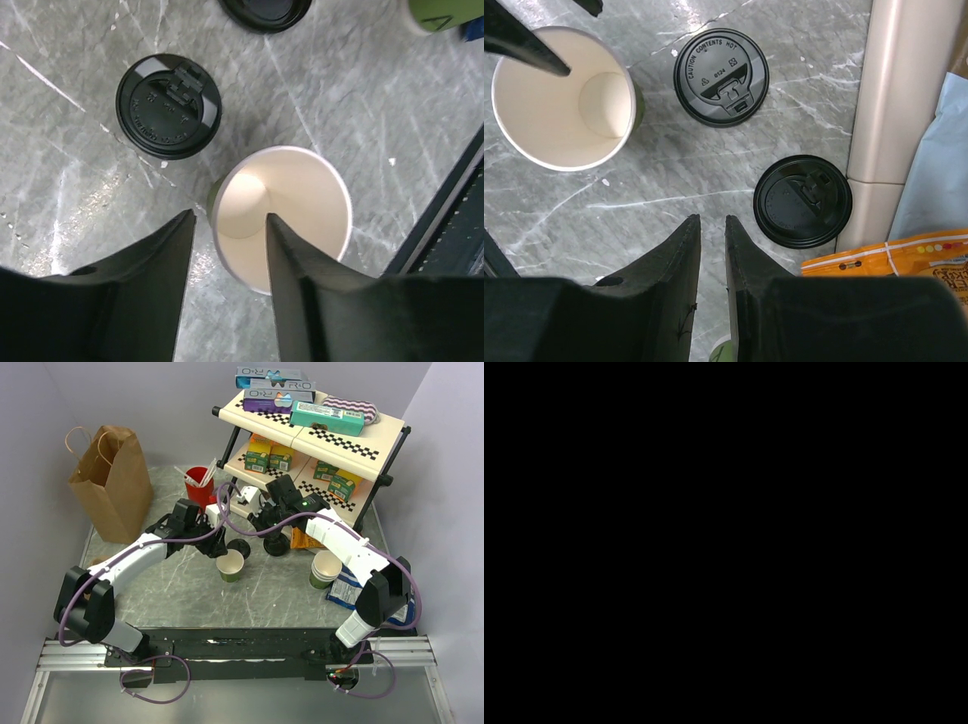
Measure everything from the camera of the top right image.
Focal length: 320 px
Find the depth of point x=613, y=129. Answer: Approximately 31.2 centimetres
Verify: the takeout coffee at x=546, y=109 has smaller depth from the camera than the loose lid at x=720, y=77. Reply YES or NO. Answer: YES
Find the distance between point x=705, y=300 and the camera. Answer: Approximately 35.4 centimetres
